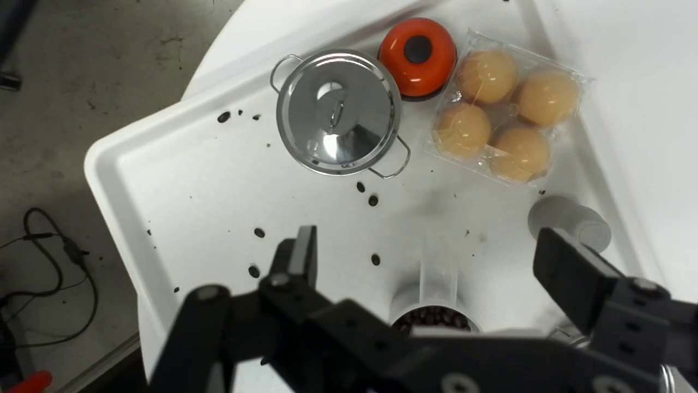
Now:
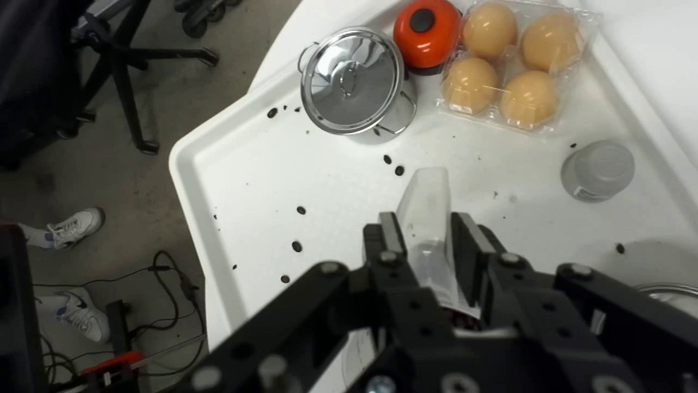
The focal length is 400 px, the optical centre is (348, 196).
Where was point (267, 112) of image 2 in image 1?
[217, 116]
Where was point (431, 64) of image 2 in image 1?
[419, 94]
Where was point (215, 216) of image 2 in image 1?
[148, 231]
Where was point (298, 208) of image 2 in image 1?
[255, 230]
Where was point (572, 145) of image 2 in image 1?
[542, 192]
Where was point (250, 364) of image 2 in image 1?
on the gripper
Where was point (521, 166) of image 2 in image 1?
[495, 209]
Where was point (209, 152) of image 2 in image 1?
[139, 156]
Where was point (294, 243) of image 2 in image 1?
[251, 268]
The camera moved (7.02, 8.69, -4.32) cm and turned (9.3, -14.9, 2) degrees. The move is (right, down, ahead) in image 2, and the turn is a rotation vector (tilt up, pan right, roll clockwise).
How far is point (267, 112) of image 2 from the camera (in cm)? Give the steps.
Match in image 1: (217, 116)
Lens distortion: small
Without the rotation = (217, 116) rotated by (-9.3, 14.9, -2) degrees = (325, 187)
Parallax in y = 187 − 112 = 75 px
Pixels from centre = 187 − 196 = -9 px
Depth = (focal length × move down − pixels from centre × move ahead) / parallax = (400 × 8.69 − (-9) × (-4.32)) / 75 = (3476 − 38.88) / 75 = 3437.12 / 75 = 45.8 cm
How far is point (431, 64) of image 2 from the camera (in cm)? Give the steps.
Match in image 1: (419, 94)
Lens distortion: small
Without the rotation = (419, 94) rotated by (-9.3, 14.9, -2) degrees = (528, 151)
Parallax in x = 528 − 431 = 97 px
Pixels from centre = 528 − 348 = 180 px
Depth = (focal length × move right − pixels from centre × move ahead) / parallax = (400 × 7.02 − 180 × (-4.32)) / 97 = (2808 − (-777.6)) / 97 = 3585.6 / 97 = 37.0 cm
